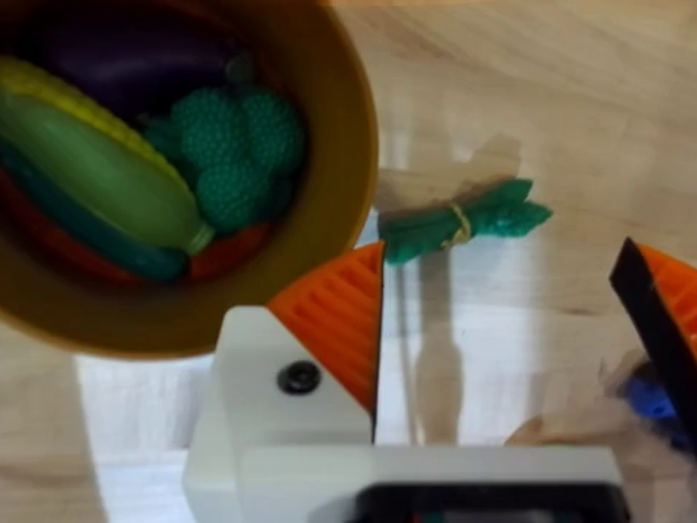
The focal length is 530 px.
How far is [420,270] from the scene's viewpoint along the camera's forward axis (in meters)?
0.305

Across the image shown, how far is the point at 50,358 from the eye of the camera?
248mm

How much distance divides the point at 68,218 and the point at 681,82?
0.378 meters

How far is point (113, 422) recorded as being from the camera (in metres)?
0.260

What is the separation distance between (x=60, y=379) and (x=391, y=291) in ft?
0.560

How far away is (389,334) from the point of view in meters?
0.302

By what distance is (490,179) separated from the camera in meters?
0.312

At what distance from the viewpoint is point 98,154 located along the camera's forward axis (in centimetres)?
20.0

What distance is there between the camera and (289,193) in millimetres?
252

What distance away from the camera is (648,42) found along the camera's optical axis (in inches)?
13.32

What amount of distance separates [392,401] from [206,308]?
135 mm

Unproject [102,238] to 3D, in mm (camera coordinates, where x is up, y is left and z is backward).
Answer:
(9, 102, -222)

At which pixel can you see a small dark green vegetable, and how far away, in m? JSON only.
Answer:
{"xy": [462, 220], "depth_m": 0.291}

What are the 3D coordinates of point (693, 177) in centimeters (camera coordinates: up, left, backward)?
(5.9, -24.2, -36.5)

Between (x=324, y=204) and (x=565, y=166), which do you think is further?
(x=565, y=166)

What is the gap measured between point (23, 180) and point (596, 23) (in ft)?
1.058

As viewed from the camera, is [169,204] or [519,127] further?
[519,127]
